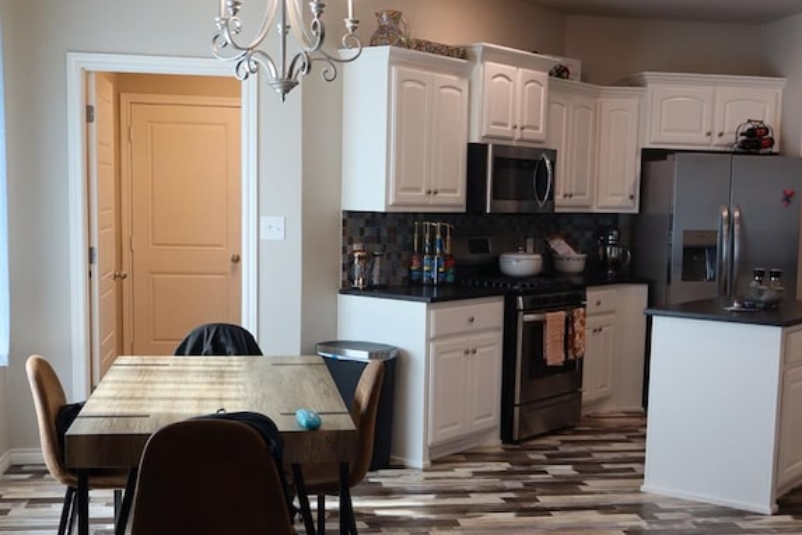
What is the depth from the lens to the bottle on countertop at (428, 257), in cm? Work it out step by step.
Edge pixels: (429, 222), (428, 285)
Actual span across the view ≈ 36.8 cm
Span in pixels = √((429 − 428)² + (285 − 222)²) = 63 px
Focal length ≈ 1100 px
Distance = focal length × actual span / span in pixels = 1100 × 36.8 / 63 = 642.5 cm
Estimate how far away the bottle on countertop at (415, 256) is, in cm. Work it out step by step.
Edge pixels: (417, 221), (415, 283)
Actual span across the view ≈ 36.3 cm
Span in pixels = √((417 − 415)² + (283 − 221)²) = 62 px
Distance = focal length × actual span / span in pixels = 1100 × 36.3 / 62 = 644.0 cm
